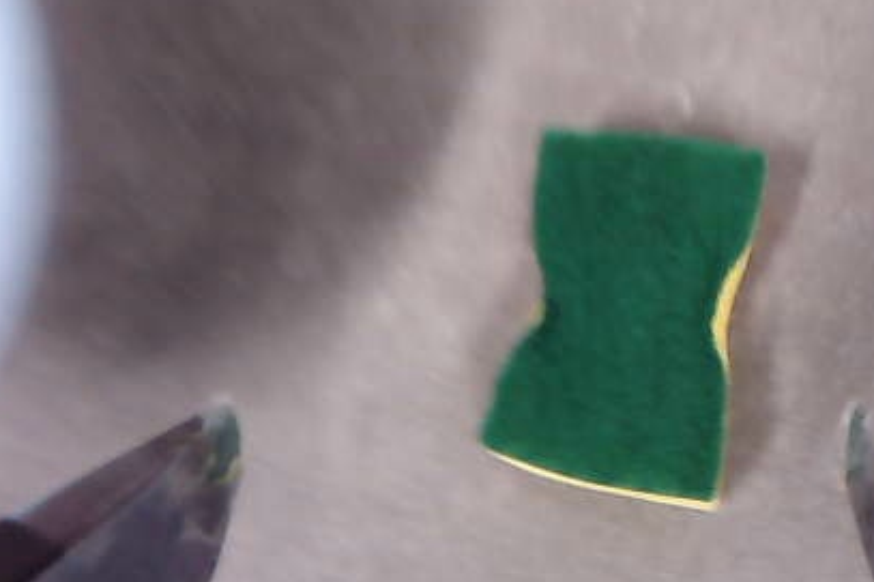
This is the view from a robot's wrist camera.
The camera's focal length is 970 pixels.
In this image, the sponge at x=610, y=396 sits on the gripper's right.
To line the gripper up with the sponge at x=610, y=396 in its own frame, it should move 2 cm right and 6 cm down.
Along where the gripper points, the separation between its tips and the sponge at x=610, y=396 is 11 cm.
